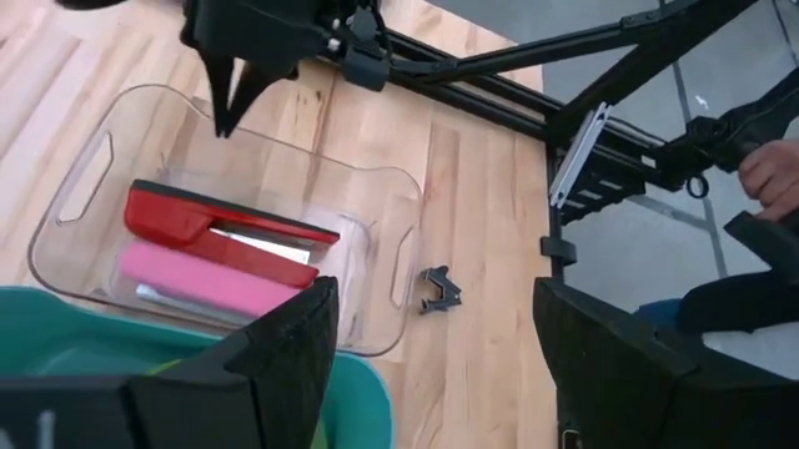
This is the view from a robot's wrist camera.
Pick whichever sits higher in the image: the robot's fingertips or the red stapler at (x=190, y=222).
The red stapler at (x=190, y=222).
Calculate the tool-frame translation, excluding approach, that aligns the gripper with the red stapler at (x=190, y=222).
Left by 187 millimeters and down by 54 millimeters.
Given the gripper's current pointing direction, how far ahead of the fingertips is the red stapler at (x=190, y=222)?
218 millimeters.
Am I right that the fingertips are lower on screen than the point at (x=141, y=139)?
Yes.
